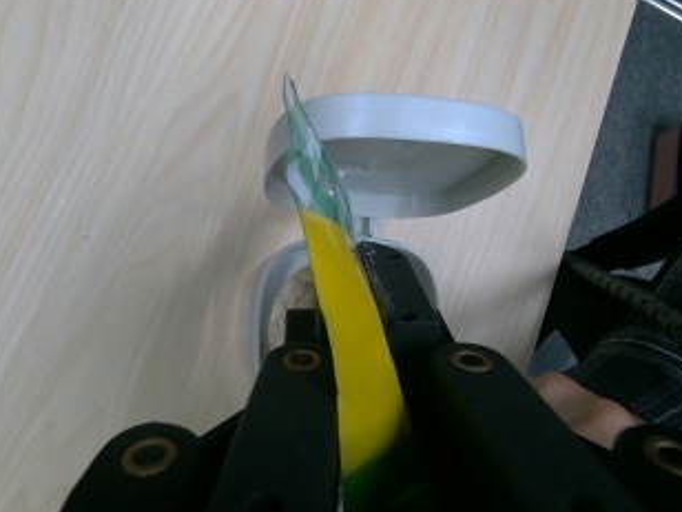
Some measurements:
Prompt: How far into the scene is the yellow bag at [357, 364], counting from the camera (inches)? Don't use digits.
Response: Three inches

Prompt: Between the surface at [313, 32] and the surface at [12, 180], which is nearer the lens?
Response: The surface at [12, 180]

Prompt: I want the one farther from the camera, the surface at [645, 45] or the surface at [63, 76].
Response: The surface at [645, 45]

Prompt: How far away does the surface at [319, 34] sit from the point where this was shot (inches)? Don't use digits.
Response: Twelve inches

